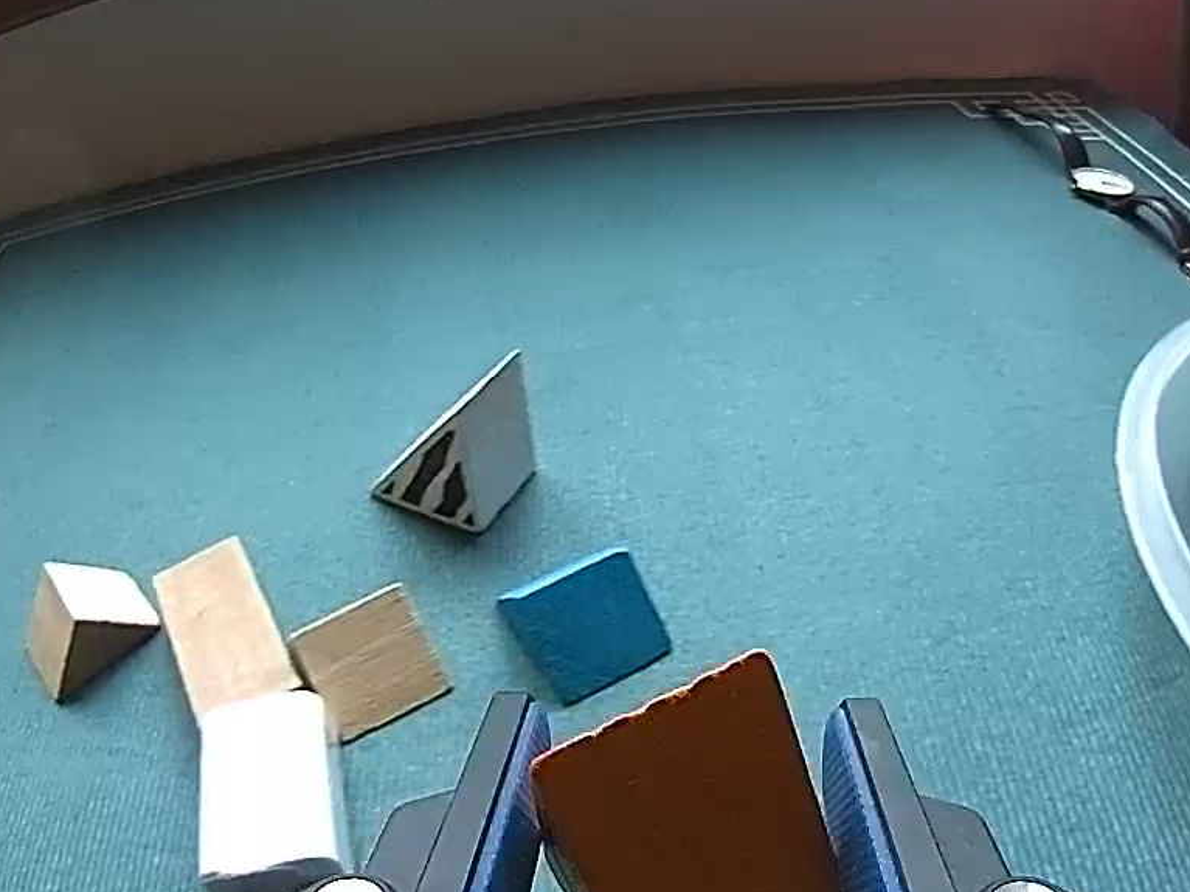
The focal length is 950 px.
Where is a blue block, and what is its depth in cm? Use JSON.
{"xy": [587, 625], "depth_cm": 21.8}
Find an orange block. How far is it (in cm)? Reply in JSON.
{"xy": [698, 889], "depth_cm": 9.9}
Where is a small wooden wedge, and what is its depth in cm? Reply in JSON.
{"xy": [86, 629], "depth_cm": 21.4}
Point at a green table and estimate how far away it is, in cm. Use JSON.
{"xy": [835, 292], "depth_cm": 34.3}
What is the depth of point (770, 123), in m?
0.47
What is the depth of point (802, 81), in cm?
51.8
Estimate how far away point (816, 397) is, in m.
0.29
